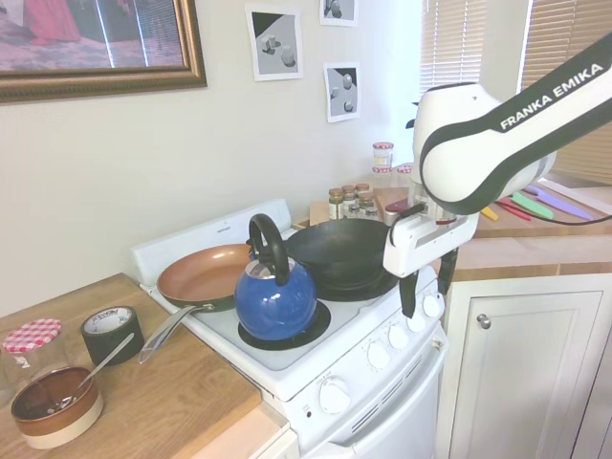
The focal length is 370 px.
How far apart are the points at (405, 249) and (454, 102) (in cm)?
19.9
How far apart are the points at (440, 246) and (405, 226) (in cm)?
9.3
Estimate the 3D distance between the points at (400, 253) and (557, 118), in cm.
25.3
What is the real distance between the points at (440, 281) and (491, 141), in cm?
34.7
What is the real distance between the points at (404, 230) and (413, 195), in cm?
6.3
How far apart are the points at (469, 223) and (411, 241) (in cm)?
15.0
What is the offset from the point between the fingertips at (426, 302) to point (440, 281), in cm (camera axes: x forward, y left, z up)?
1.4, -3.0, 3.4
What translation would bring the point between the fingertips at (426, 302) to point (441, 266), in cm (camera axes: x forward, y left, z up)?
0.3, -2.7, 6.2
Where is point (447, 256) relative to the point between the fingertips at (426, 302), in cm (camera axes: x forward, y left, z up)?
-1.2, -3.1, 7.9
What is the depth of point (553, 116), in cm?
32.3
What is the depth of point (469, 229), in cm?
61.7
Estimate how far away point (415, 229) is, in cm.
51.9
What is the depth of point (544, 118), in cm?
32.8
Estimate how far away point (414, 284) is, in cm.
57.6
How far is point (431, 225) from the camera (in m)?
0.54
